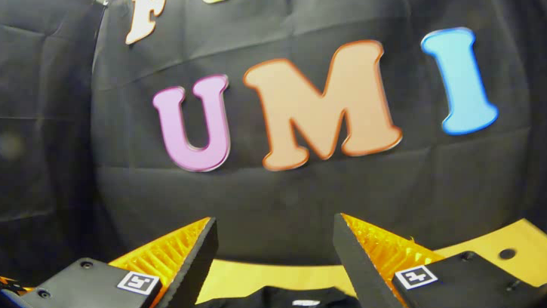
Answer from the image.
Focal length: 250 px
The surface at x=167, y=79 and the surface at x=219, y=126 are 26.5 cm apart.
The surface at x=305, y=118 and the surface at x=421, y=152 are 29.4 cm apart.
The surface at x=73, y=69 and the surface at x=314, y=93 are 96.3 cm apart.
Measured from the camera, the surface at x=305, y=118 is 58.1 cm away.
